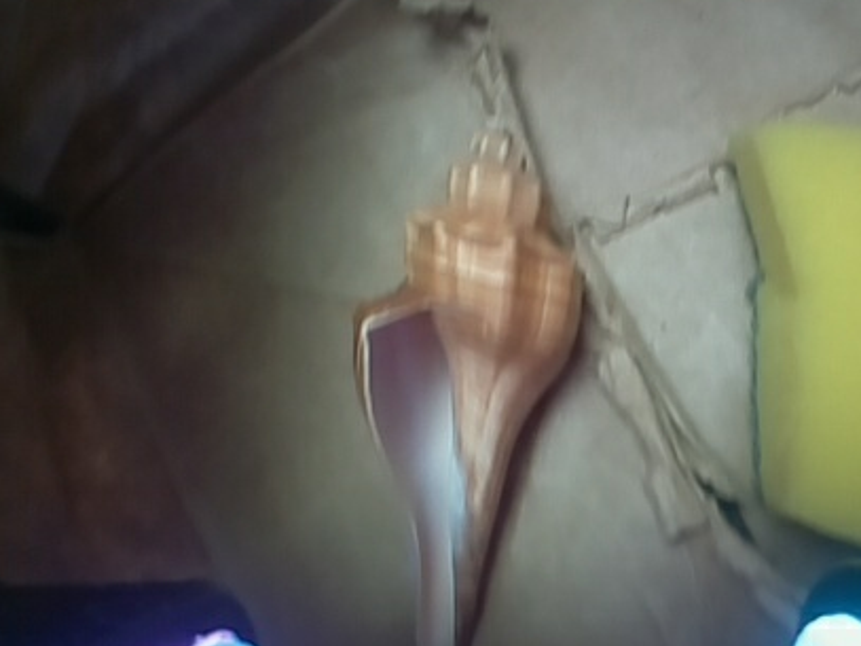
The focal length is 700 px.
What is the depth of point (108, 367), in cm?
13.5
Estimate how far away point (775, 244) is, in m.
0.095
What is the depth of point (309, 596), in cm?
12.5
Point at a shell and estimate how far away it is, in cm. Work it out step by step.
Location: (460, 352)
Edge pixels: (355, 360), (525, 419)
Size in the image = sqrt((525 - 355)^2 + (419 - 360)^2) = 180 px
Actual size: about 2.7 cm
Distance from the camera = focal length * actual size / size in the image = 700 * 2.7 / 180 = 10.5 cm
